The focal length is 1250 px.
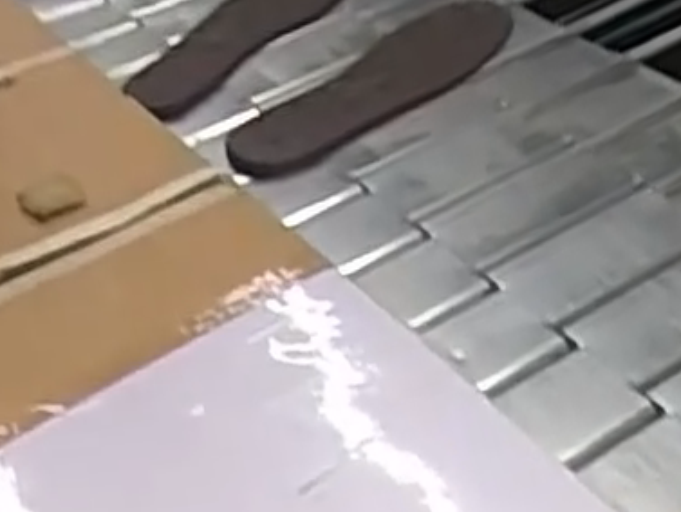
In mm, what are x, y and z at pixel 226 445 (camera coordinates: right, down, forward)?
(-51, 85, 564)

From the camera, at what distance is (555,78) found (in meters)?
0.855

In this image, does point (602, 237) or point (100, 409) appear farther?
point (602, 237)

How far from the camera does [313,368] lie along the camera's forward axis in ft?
1.887

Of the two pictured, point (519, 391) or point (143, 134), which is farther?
point (143, 134)

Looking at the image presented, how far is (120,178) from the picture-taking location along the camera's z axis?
2.433ft

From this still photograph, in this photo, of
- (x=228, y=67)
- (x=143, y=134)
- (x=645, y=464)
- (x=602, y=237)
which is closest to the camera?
(x=645, y=464)

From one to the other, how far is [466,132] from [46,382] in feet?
1.084

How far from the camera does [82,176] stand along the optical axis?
2.448 ft

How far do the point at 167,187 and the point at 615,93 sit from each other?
1.012ft

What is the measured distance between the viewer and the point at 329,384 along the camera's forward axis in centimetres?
56.8

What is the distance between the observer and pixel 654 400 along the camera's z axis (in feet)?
1.990

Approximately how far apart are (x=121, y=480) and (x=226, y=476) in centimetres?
5.7

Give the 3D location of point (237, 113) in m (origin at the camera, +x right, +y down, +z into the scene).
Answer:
(-0.071, -0.099, 0.877)

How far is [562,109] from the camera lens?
824 millimetres

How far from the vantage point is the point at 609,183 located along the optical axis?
759mm

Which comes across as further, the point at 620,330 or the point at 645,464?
the point at 620,330

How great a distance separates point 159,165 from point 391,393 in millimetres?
247

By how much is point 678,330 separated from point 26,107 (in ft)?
1.491

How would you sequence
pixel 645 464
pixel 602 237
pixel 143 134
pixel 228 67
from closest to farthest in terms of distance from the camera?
pixel 645 464 < pixel 602 237 < pixel 143 134 < pixel 228 67

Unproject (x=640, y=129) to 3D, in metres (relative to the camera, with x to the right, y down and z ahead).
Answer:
(0.191, -0.080, 0.790)

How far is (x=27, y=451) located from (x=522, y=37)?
491 mm

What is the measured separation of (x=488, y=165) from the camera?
2.605 feet
